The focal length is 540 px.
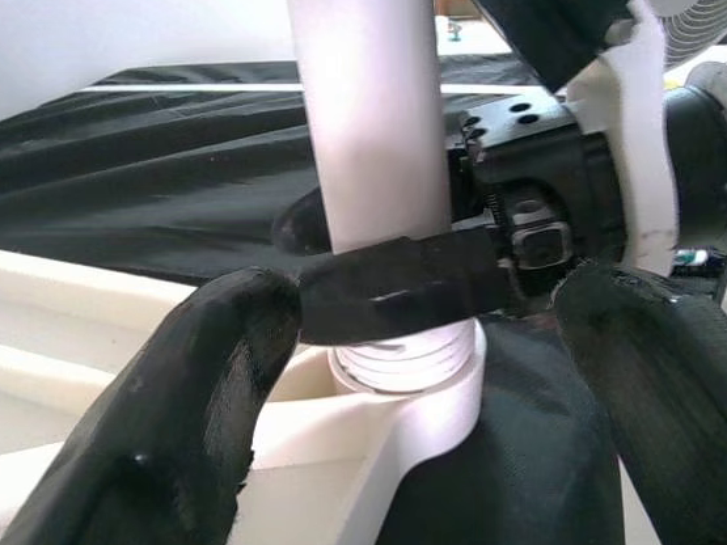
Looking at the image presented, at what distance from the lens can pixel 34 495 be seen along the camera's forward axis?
59 mm

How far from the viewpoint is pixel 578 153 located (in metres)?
0.128

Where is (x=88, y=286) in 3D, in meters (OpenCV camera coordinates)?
(-0.122, 0.006, 0.242)

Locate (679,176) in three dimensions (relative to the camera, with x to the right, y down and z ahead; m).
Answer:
(0.079, -0.024, 0.131)

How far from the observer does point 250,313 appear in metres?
0.082

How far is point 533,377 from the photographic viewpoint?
0.211 meters

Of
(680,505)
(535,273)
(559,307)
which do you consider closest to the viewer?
(680,505)

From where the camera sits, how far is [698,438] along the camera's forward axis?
62 mm

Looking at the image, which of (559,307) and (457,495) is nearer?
(559,307)

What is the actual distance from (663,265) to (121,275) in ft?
0.715

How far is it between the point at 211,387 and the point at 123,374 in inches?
0.58

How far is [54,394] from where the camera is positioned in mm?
203

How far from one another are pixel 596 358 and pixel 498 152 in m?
0.064

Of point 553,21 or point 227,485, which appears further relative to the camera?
point 553,21

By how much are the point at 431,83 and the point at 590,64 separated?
0.129 ft

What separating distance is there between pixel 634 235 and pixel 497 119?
48mm

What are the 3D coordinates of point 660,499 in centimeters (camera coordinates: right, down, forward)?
(4.0, 3.0, 7.0)

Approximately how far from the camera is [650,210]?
0.128 metres

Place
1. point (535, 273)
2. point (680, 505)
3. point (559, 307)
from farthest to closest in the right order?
point (535, 273) → point (559, 307) → point (680, 505)

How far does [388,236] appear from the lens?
15.0cm

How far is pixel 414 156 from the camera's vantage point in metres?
0.141

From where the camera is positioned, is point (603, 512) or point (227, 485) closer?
point (227, 485)
